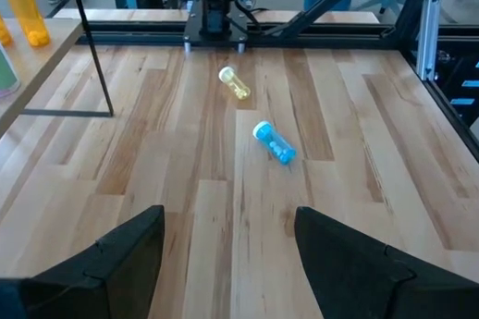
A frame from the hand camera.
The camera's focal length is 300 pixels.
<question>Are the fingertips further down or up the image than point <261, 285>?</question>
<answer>Up.</answer>
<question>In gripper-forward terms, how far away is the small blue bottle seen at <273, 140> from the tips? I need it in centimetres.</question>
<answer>~29.7 centimetres.</answer>
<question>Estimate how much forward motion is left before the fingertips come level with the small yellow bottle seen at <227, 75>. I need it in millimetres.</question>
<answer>~431 millimetres.</answer>
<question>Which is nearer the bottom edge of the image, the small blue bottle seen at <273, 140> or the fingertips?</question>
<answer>The fingertips.</answer>
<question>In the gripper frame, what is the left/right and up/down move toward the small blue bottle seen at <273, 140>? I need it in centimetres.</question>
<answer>Right 7.7 centimetres and down 4.6 centimetres.</answer>
